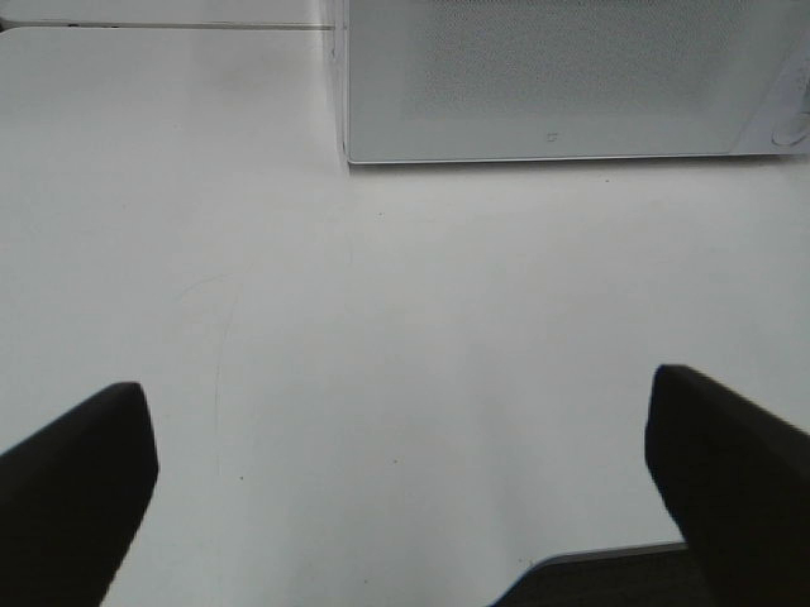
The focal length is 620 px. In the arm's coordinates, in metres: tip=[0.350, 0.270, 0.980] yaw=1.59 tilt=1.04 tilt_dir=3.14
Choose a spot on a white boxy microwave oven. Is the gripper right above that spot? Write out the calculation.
White boxy microwave oven: pixel (448, 81)
Spot straight below the gripper: below the picture
Offset right in the picture ≈ 0.045 m
Offset up in the picture ≈ 0.358 m
Picture right, in the arm's axes = (cos(yaw), sin(yaw)) = (cos(1.59), sin(1.59)) = (-0.019, 1.000)
Picture up, in the arm's axes = (-sin(yaw), cos(yaw)) = (-1.000, -0.019)
Move = offset right · picture right + offset up · picture up = 0.045 · (-0.019, 1.000) + 0.358 · (-1.000, -0.019) = (-0.359, 0.038) m
Target = tip + move = (0.350, 0.270) + (-0.359, 0.038) = (-0.009, 0.308) m
Distance to move = √((-0.359)² + 0.038²) = 0.361 m
Lined up (within 0.02 m)? 0.361 ≥ 0.02, so no
